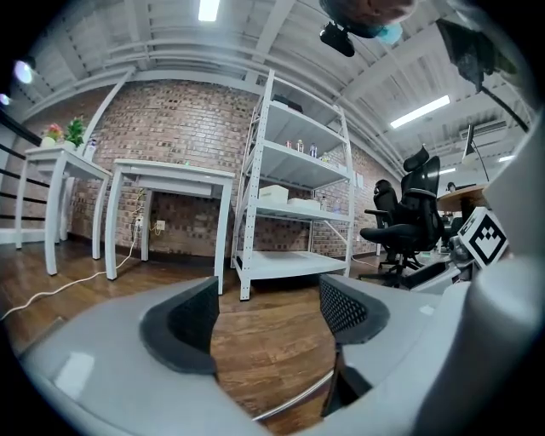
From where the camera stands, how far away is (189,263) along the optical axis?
42.65 inches

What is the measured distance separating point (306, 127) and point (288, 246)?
130.5 centimetres

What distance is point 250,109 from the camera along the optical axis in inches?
56.22

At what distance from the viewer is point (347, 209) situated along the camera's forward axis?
2.021m

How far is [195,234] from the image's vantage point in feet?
3.714

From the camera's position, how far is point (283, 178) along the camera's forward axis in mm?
1434

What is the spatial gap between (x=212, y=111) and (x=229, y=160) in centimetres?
73.6

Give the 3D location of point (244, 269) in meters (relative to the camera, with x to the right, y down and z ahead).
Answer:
(-0.161, 0.301, 0.680)

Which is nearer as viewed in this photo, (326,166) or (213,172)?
(213,172)

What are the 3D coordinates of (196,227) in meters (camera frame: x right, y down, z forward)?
(-0.752, 0.114, 1.138)

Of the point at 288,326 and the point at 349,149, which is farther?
the point at 349,149

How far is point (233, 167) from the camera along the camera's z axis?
4.329 ft

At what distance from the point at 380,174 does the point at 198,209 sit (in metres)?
4.077

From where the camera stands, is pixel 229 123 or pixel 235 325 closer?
pixel 235 325

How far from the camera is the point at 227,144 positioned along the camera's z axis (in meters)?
1.302

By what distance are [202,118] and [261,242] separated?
161.7 centimetres

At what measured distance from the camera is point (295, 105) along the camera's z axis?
0.975 m
